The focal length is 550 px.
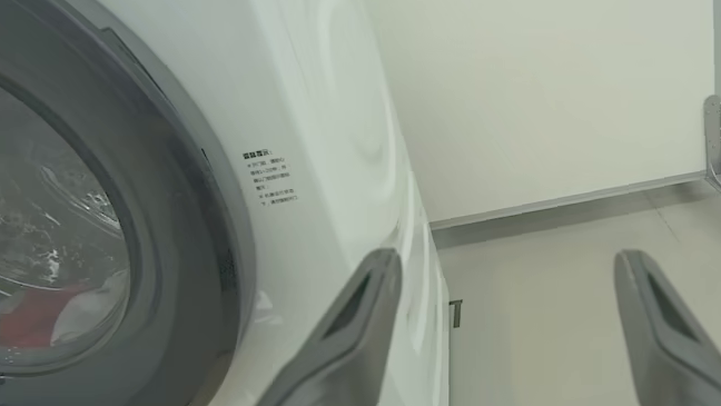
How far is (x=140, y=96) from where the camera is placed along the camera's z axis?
42.1 centimetres

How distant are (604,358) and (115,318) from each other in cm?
59.7

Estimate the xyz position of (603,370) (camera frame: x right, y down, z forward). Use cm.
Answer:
(33.2, 23.2, 69.2)

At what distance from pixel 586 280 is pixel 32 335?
767mm

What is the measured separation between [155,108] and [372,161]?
0.238m

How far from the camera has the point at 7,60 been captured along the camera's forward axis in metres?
0.433

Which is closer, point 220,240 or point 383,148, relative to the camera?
point 220,240

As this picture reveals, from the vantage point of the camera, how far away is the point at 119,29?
423mm

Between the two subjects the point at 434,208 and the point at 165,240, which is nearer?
the point at 165,240

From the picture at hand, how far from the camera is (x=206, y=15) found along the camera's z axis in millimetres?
415

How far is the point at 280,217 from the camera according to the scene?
46.4 cm

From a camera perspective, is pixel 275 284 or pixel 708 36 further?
pixel 708 36

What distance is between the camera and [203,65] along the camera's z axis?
42.9 centimetres

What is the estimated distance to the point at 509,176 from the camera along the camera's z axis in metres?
1.031

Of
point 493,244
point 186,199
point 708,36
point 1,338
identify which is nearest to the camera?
point 186,199

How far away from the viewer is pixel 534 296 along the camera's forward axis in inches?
35.79

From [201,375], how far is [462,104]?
0.680 metres

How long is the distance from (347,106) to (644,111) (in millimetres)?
656

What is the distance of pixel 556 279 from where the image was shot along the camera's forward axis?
937mm

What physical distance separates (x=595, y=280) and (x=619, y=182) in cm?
23.2

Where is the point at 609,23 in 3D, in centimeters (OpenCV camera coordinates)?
(42.2, -31.1, 90.2)

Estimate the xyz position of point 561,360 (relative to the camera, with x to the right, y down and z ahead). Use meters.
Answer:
(0.289, 0.230, 0.743)

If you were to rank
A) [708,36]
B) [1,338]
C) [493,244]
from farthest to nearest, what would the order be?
1. [493,244]
2. [708,36]
3. [1,338]
